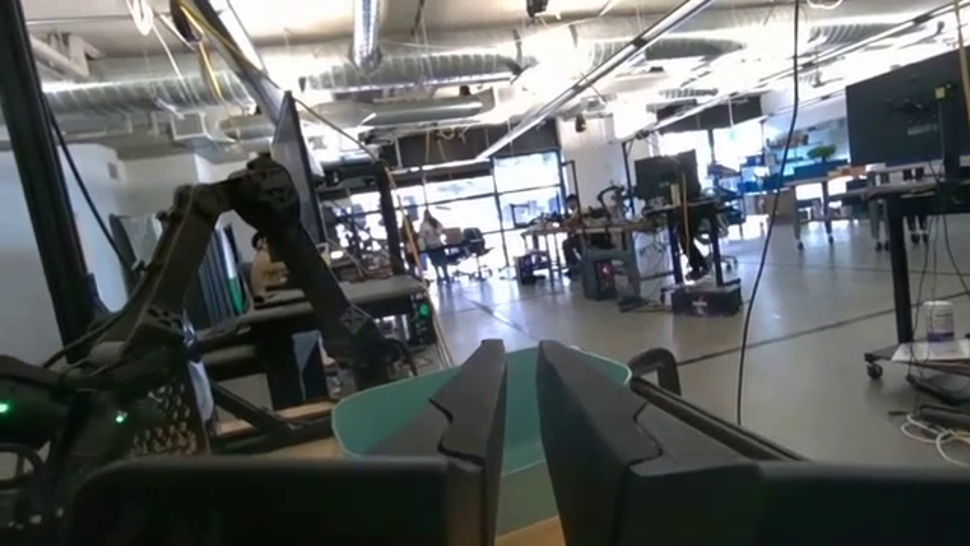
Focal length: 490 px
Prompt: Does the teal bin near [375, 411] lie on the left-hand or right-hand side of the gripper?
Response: My answer: left.

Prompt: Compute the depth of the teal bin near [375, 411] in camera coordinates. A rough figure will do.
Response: That's 51 centimetres.

